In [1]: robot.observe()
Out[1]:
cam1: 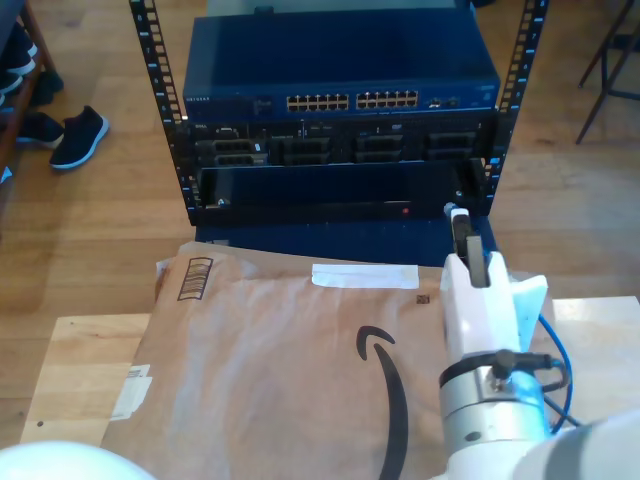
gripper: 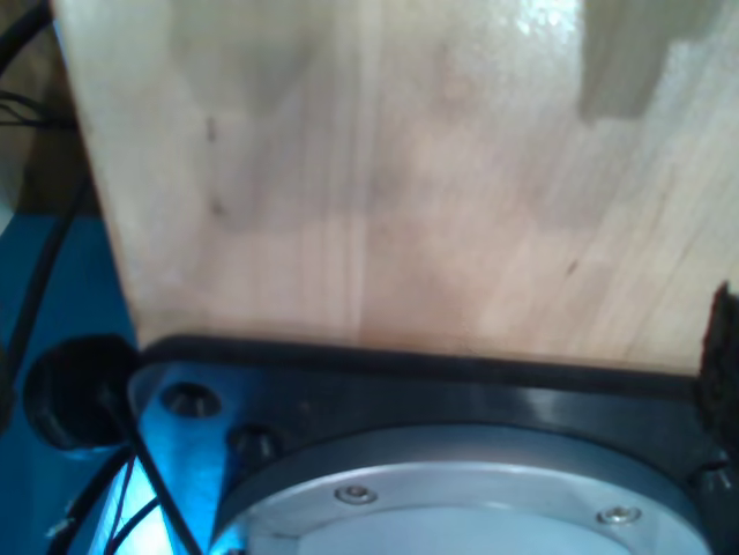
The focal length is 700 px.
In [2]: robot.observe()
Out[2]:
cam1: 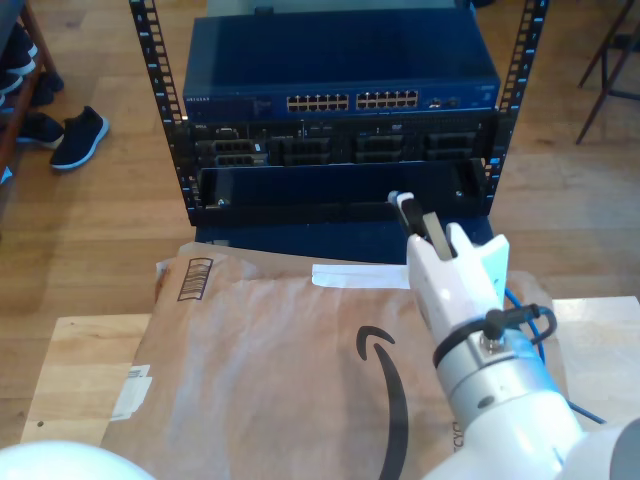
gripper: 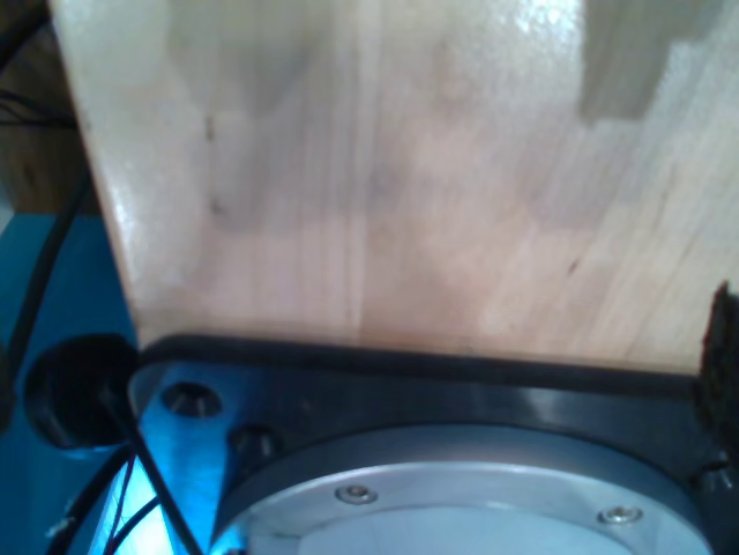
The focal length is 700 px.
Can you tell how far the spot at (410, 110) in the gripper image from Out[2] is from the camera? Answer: around 9.6cm
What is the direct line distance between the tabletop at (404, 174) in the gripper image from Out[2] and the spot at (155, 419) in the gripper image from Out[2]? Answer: around 7.5cm
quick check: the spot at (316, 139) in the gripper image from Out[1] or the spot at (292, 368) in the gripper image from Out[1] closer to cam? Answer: the spot at (316, 139) in the gripper image from Out[1]
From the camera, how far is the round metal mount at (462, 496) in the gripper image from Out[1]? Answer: around 14.0cm
